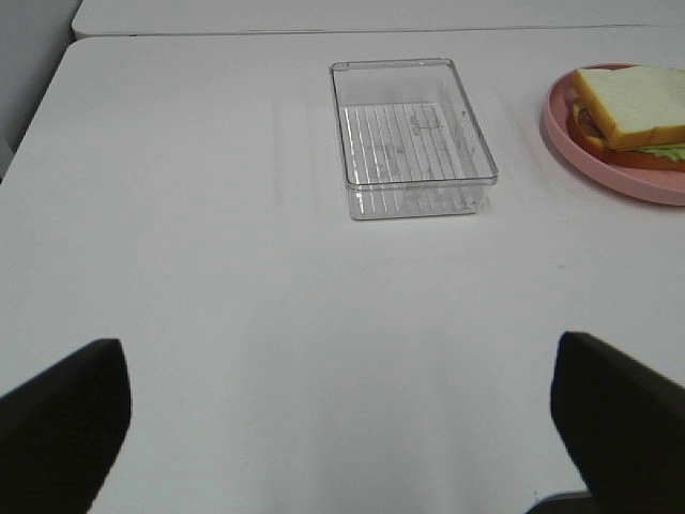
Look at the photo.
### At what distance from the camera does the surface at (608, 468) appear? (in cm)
roughly 10.1 centimeters

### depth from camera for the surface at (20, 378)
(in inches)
roughly 14.9 inches

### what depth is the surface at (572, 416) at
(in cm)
roughly 11.3 centimeters

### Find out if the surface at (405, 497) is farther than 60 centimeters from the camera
no

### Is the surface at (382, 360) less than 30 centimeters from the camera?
no

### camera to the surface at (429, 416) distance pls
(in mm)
roughly 362 millimeters

